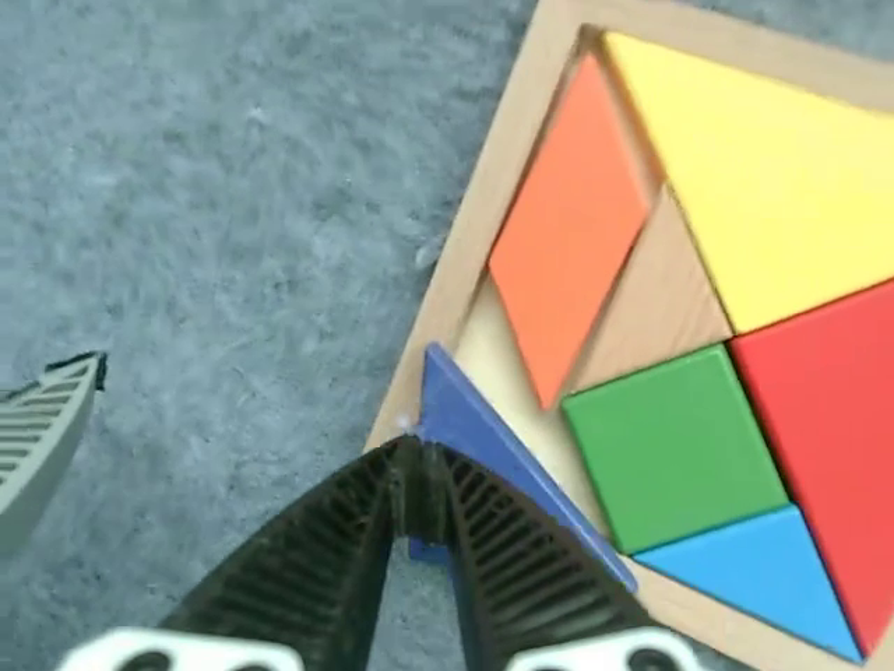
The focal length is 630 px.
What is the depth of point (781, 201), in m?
0.122
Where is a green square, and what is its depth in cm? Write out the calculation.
Pixel: (673, 445)
Opposite edges: (594, 485), (755, 420)
Size in the image = sqrt((755 - 594)^2 + (485 - 420)^2) = 174 px
True size ≈ 3.4 cm
Depth = focal length * true size / size in the image = 630 * 3.4 / 174 = 12.3 cm
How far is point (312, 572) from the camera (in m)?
0.088
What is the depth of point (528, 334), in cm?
13.4
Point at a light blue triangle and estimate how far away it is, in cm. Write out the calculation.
Pixel: (755, 566)
Opposite edges: (746, 611), (795, 506)
Size in the image = sqrt((795 - 746)^2 + (611 - 506)^2) = 116 px
True size ≈ 2.3 cm
Depth = focal length * true size / size in the image = 630 * 2.3 / 116 = 12.5 cm
